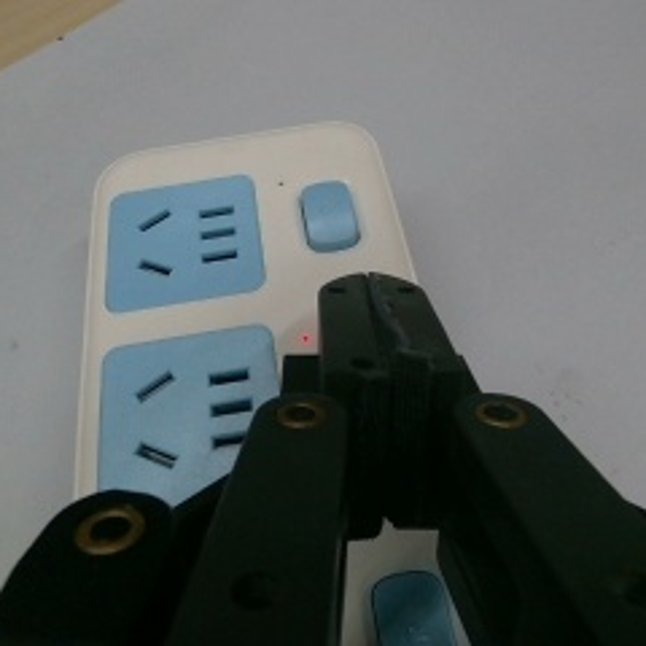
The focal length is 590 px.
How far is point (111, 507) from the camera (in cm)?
6.1
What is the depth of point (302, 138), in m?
0.14
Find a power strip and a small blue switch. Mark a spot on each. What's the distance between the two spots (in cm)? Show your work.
Power strip: at (162, 227), depth ≈ 13.3 cm
Small blue switch: at (329, 219), depth ≈ 12.9 cm
Difference in the image plane ≈ 3.8 cm
Depth difference = 13.3 - 12.9 = 0.4 cm
Straight-line distance = sqrt(difference in the image plane^2 + depth difference^2) = sqrt(3.8^2 + 0.4^2) = 3.8 cm
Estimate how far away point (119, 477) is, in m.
0.10
